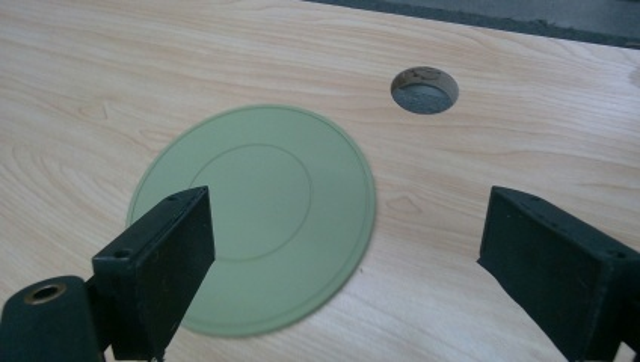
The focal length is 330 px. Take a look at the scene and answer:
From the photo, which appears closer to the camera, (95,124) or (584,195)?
(584,195)

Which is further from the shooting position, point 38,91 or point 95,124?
point 38,91

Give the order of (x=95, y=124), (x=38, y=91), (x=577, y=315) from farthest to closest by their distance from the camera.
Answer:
(x=38, y=91)
(x=95, y=124)
(x=577, y=315)

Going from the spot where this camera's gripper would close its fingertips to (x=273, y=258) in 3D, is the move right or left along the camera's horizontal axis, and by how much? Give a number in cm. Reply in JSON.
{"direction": "left", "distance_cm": 3.5}

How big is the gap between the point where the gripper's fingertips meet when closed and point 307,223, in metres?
0.092

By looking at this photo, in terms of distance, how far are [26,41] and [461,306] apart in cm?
45.8

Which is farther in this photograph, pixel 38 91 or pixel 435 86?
pixel 38 91

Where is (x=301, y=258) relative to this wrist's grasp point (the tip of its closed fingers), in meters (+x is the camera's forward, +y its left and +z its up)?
(0.077, 0.019, -0.039)

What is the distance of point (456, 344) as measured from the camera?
161 mm

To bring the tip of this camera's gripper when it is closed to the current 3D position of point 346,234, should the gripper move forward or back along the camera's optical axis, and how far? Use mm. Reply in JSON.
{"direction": "forward", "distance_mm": 81}

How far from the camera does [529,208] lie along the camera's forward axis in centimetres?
7.9

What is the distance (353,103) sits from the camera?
0.247m

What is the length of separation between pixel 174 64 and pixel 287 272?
219 mm

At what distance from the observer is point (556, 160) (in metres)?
0.206

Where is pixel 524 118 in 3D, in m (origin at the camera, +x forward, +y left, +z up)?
(0.225, -0.141, 0.043)

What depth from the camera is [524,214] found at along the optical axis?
79mm

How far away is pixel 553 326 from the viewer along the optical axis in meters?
0.072

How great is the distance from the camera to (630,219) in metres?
0.183

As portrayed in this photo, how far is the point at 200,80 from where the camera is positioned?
0.277 m

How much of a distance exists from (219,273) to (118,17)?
31.0cm

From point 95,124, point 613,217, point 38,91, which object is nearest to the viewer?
point 613,217

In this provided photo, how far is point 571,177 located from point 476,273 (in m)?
0.090

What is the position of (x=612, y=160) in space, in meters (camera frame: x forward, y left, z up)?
(0.202, -0.182, 0.012)

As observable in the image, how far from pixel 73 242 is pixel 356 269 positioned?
0.184 m

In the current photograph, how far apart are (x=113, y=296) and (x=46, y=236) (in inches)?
8.36

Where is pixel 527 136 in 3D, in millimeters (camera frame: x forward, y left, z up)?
(217, -139, 29)

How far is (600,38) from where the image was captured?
3.571 ft
